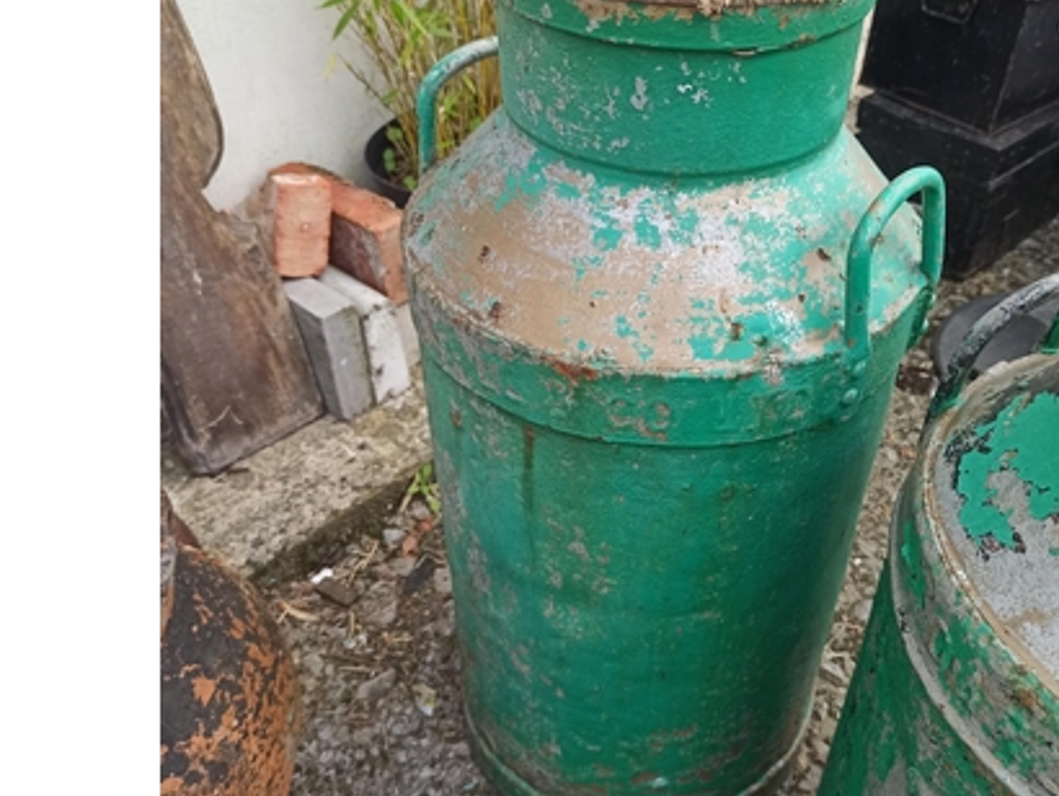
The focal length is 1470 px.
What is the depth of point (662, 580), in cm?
120.2
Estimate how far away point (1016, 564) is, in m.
1.032
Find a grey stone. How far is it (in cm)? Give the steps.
Location: (331, 347)
Endpoints: (306, 280), (357, 417)
Span in pixels = √((357 - 306)² + (417 - 280)²) = 146 px
Actual span ≈ 17.0 cm
Depth = focal length · actual span / span in pixels = 1470 · 17.0 / 146 = 171.2 cm
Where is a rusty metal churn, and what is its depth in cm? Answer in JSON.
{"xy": [659, 342], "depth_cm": 110.0}
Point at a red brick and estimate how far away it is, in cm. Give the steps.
Location: (368, 239)
Endpoints: (339, 177), (396, 301)
Span in pixels = √((396 - 339)² + (301 - 177)²) = 136 px
Actual span ≈ 16.0 cm
Depth = focal length · actual span / span in pixels = 1470 · 16.0 / 136 = 172.9 cm
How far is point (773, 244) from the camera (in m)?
1.117
